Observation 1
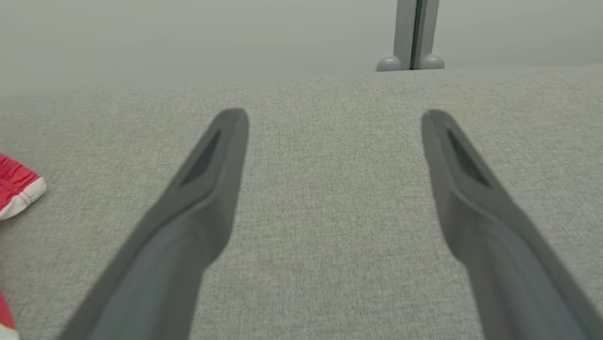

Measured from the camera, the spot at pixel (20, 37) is 67 cm away.
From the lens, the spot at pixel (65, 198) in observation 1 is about 30 cm away.
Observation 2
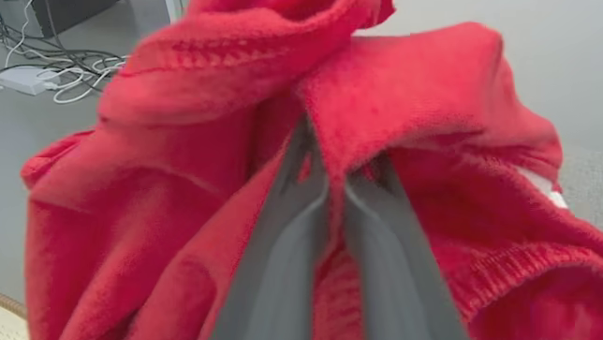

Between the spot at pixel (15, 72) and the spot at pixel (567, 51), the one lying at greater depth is the spot at pixel (15, 72).
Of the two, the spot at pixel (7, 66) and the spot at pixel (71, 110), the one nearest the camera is the spot at pixel (71, 110).
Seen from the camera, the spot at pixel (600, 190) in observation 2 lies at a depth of 31 cm.
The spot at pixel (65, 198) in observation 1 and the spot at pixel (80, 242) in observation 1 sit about 4 cm from each other.
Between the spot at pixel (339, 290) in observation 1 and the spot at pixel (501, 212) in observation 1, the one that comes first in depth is the spot at pixel (501, 212) in observation 1.
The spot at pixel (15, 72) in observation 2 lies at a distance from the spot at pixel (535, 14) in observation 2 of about 147 cm.
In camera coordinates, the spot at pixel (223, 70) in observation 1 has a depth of 71 cm.
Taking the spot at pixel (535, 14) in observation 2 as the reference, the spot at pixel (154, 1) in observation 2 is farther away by 135 cm.
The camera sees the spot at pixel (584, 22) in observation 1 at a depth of 66 cm.
